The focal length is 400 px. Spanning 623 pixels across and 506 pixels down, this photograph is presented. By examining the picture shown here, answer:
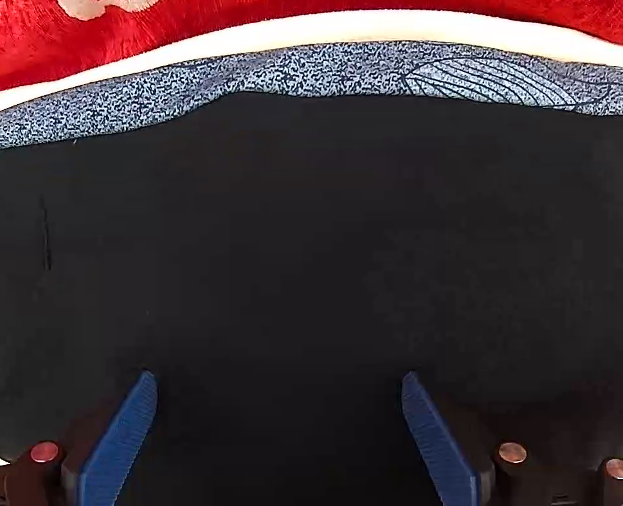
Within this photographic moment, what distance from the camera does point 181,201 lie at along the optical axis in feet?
0.555

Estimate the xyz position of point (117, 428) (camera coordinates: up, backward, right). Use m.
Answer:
(-0.050, -0.095, -0.054)

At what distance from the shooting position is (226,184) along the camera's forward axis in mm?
169

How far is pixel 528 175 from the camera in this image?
0.536 feet

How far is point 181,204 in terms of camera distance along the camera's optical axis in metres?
0.169

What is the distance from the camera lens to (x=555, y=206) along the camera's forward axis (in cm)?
15.9

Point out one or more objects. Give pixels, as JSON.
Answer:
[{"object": "blue patterned band", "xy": [306, 72]}]

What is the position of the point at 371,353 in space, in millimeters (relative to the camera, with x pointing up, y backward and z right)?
(-38, -149, 23)

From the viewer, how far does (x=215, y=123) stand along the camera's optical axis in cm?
17.5

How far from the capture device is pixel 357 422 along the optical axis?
14.2 centimetres

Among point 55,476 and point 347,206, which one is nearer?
point 55,476

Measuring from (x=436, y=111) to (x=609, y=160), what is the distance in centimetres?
9.9

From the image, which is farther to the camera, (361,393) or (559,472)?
(361,393)

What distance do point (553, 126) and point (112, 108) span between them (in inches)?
8.88

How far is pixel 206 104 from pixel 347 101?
67 mm

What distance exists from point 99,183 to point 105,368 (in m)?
0.090

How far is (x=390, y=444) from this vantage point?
5.44 inches
